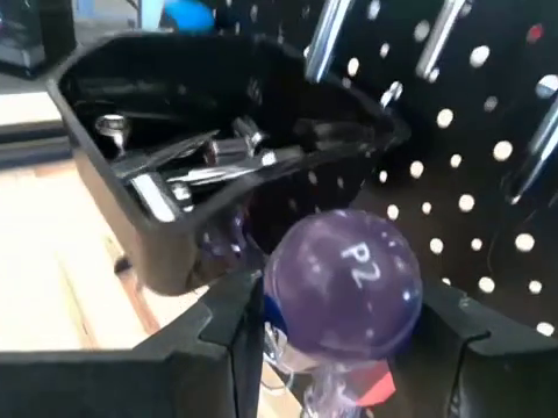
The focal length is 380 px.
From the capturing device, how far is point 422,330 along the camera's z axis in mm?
73

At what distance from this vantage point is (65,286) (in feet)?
1.17

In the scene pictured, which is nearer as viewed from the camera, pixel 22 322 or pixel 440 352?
pixel 440 352

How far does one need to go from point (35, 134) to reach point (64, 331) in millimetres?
299

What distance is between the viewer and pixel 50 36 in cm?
209.8

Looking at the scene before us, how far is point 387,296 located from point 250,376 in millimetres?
33

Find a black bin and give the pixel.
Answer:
(213, 152)

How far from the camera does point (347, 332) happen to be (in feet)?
0.25

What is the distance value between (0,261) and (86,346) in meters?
0.13

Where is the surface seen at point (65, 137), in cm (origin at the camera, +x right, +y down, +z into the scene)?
(-28.9, -9.7, 50.8)

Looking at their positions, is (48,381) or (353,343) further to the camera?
(353,343)

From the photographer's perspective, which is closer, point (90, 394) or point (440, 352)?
point (90, 394)

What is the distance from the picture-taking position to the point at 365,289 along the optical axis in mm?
75

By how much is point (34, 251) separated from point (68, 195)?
9.1cm

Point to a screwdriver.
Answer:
[342, 292]

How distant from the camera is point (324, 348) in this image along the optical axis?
0.255 feet

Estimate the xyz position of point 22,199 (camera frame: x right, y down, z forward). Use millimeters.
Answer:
(-291, -11, 425)

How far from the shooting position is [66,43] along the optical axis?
2.27 m

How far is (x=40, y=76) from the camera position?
2.07m
